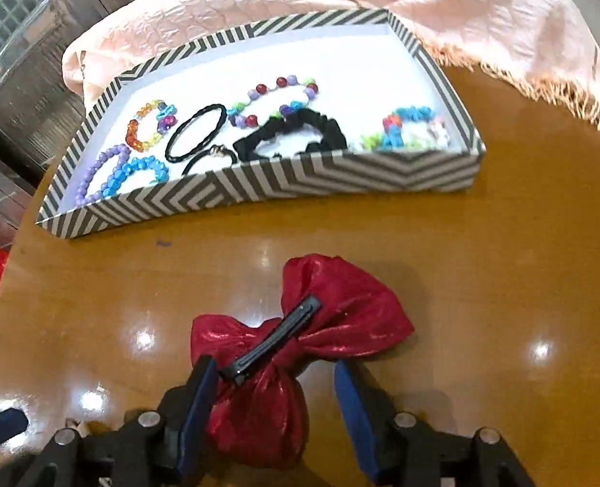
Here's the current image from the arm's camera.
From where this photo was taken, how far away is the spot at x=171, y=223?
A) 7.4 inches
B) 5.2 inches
A)
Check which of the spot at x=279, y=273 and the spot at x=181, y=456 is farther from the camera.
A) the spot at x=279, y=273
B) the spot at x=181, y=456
A)
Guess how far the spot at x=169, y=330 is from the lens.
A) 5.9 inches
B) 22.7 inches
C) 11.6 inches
A)
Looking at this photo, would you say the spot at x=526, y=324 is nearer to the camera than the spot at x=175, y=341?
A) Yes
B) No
A)
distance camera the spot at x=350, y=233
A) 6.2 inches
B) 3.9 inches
A)
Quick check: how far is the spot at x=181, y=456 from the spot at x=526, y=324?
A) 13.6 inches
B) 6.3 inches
B)
